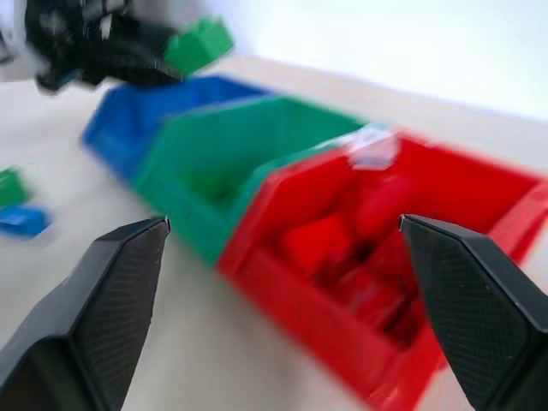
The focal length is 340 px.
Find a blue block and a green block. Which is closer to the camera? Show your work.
Blue block: pixel (20, 220), depth: about 25.8 cm
Green block: pixel (206, 40), depth: about 21.8 cm
Depths: 21.8 < 25.8
Closer: green block
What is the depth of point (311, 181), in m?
0.220
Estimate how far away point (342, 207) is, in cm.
23.7
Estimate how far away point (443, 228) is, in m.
0.083
